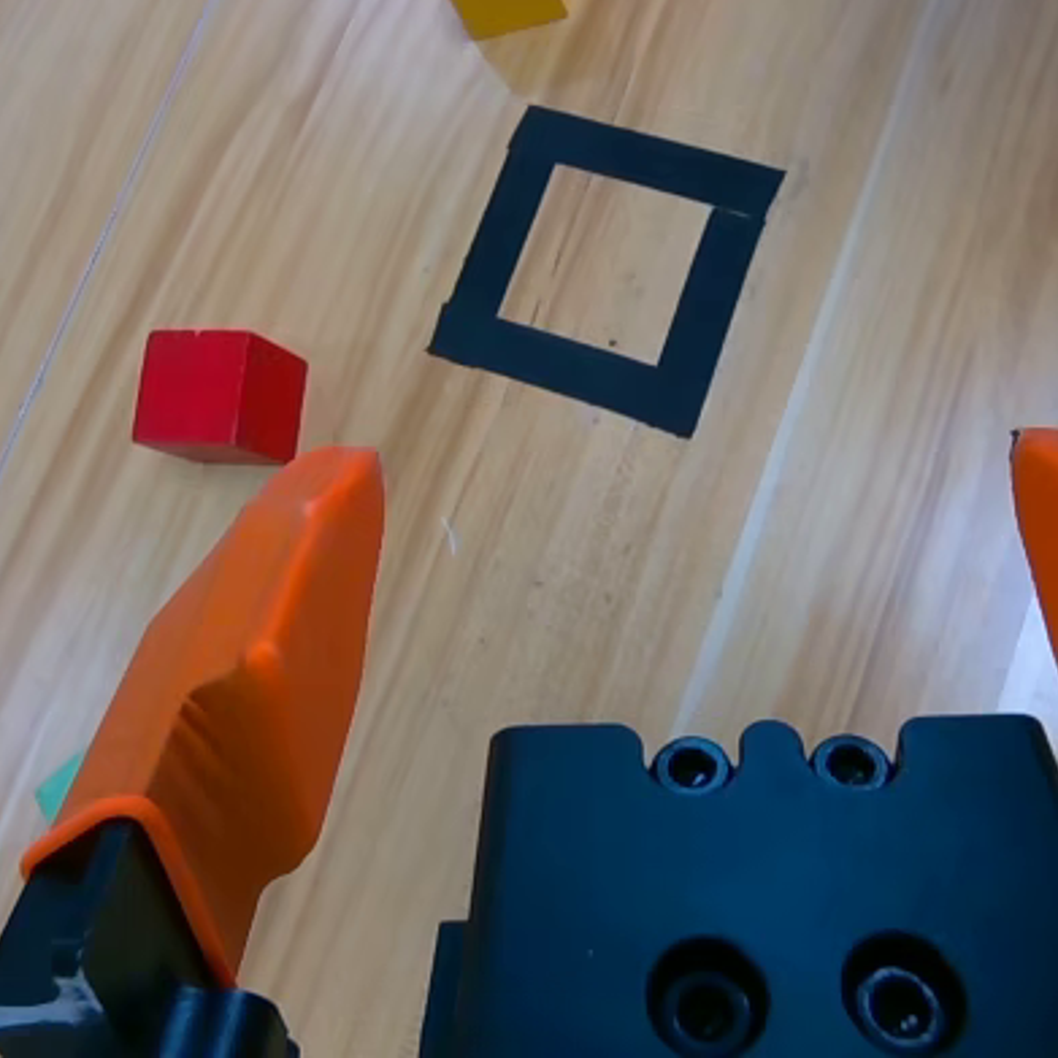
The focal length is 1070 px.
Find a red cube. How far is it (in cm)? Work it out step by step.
Pixel: (217, 393)
Edge pixels: (139, 396), (301, 396)
Apparent span = 301 − 139 = 162 px
Actual span ≈ 5.4 cm
Depth = focal length × actual span ÷ apparent span = 1070 × 5.4 ÷ 162 = 35.7 cm
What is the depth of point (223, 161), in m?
0.426
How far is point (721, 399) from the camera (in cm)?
36.2
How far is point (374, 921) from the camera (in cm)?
34.7
